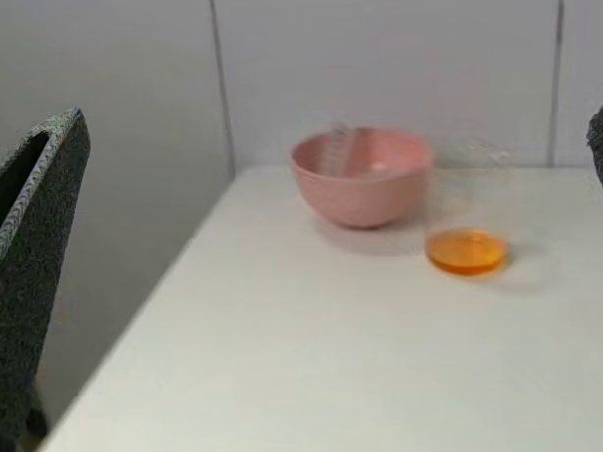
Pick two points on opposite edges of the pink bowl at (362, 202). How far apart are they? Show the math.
Physical size ≈ 12.9 cm
Edges: (296, 178), (427, 178)
Size in the image = 427 - 296 = 131 px
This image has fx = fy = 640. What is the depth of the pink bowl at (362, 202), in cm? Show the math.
Depth = focal length × physical size / size in the image = 640 × 12.9 / 131 = 63.0 cm
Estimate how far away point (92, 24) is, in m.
0.818
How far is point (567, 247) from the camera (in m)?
0.586
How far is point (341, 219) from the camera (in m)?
0.646
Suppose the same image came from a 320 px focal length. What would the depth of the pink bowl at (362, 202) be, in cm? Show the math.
Depth = focal length × physical size / size in the image = 320 × 12.9 / 131 = 31.5 cm
